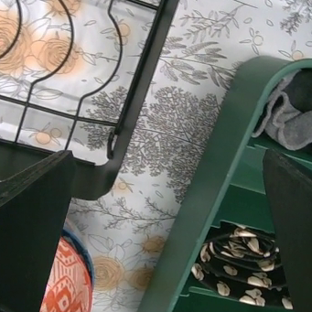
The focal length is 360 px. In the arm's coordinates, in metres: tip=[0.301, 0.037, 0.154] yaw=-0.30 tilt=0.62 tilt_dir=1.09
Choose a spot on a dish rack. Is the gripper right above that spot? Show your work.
Dish rack: pixel (149, 53)
Going straight down, the gripper lands at: (147, 89)
Offset right in the picture ~ 0.000 m
Offset up in the picture ~ 0.030 m
Picture right, in the arm's axes = (cos(yaw), sin(yaw)) = (cos(-0.30), sin(-0.30)) = (0.955, -0.296)
Picture up, in the arm's axes = (-sin(yaw), cos(yaw)) = (0.296, 0.955)
Move = offset right * picture right + offset up * picture up = 0.000 * (0.955, -0.296) + 0.030 * (0.296, 0.955) = (0.009, 0.029) m
New position = tip + move = (0.301, 0.037) + (0.009, 0.029) = (0.310, 0.066) m
Distance to move = sqrt(0.009**2 + 0.029**2) = 0.030 m
Lined up (within 0.02 m)? 0.030 >= 0.02, so no
